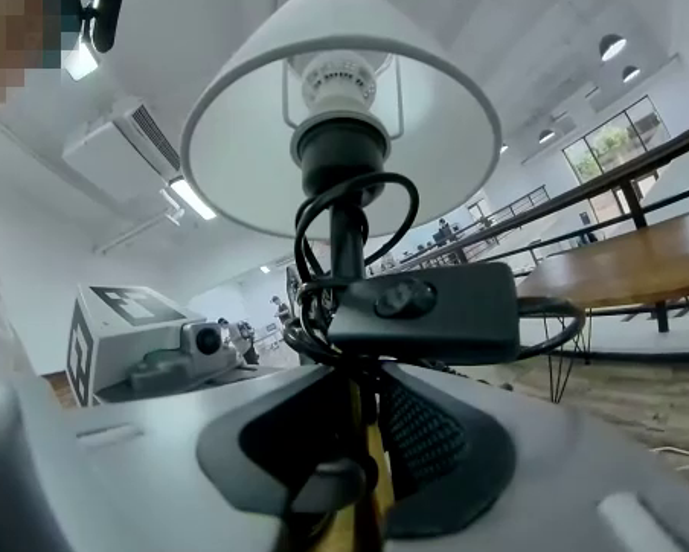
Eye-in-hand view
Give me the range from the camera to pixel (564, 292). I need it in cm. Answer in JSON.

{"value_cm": 61.6}

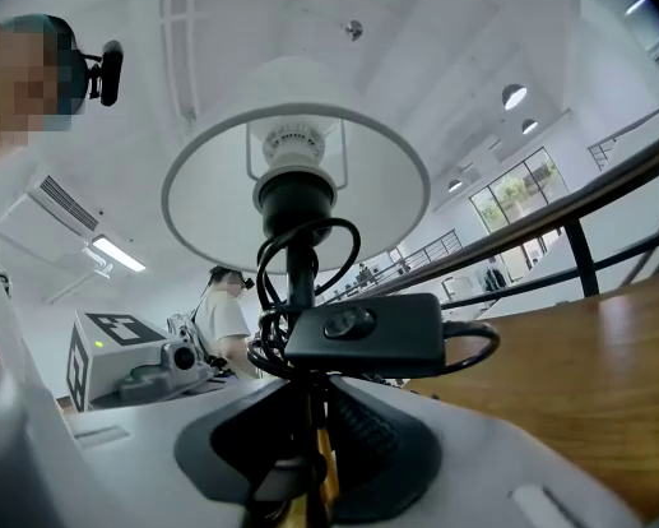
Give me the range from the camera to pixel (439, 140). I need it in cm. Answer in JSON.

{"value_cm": 426.0}

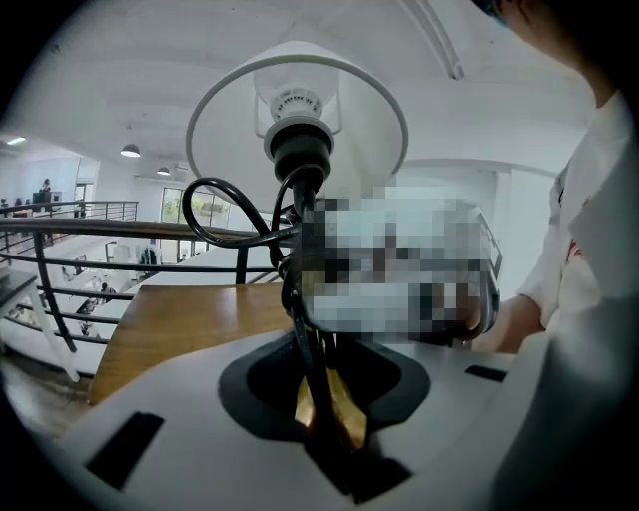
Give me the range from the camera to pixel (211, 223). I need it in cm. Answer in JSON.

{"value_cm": 607.2}

